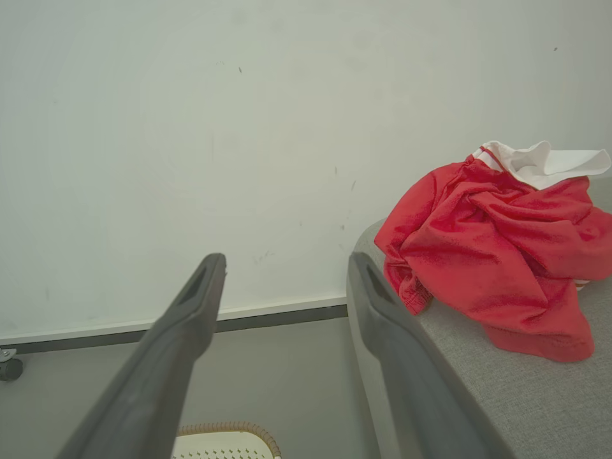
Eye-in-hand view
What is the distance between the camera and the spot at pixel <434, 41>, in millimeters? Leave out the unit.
552
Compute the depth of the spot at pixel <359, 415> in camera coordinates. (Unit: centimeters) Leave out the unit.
55.5
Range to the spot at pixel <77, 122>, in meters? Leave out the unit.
0.593
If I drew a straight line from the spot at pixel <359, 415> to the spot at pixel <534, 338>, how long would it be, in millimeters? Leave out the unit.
424
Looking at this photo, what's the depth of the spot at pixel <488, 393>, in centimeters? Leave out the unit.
22.9
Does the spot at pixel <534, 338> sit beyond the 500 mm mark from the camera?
no
